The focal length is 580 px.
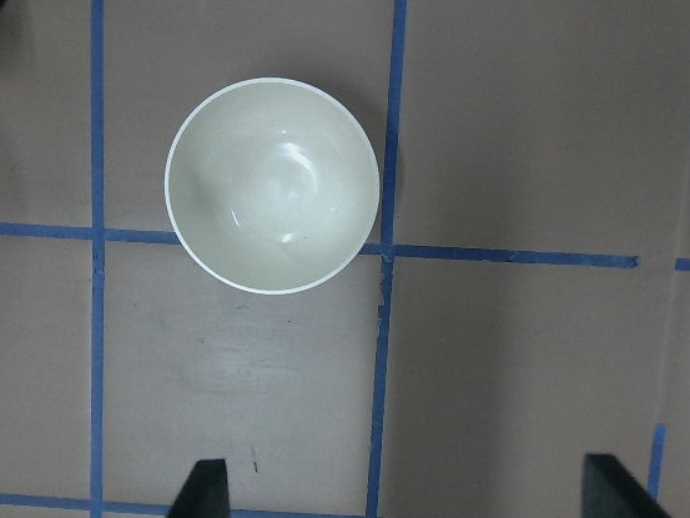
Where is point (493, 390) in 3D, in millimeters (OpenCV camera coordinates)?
(128, 113, 501)

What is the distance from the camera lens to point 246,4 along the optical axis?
0.46 metres

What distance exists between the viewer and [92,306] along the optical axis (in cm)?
50.6

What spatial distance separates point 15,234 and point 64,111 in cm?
11.1

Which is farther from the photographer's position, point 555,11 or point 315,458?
point 315,458

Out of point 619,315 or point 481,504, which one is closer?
point 619,315

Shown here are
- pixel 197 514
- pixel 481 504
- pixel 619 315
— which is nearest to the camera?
pixel 197 514

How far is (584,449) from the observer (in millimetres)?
504

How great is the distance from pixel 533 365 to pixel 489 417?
6.0 centimetres

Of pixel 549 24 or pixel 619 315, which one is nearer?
pixel 549 24

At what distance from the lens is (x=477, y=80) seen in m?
0.46

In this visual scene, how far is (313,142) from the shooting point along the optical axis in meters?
0.47

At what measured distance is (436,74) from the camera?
1.524 feet

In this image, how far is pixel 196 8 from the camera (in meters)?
0.47

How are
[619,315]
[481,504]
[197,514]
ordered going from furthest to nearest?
[481,504]
[619,315]
[197,514]

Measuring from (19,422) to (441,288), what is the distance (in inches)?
15.38

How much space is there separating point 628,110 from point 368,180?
0.22m

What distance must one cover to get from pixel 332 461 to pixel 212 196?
25.2cm

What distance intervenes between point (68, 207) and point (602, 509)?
479 millimetres

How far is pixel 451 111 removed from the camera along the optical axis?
468mm

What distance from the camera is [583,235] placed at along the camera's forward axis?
47.7 centimetres

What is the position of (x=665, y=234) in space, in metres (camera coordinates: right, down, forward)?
(0.264, -0.021, 0.472)

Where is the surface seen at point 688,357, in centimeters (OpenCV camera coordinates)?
(29.2, 8.4, 48.7)
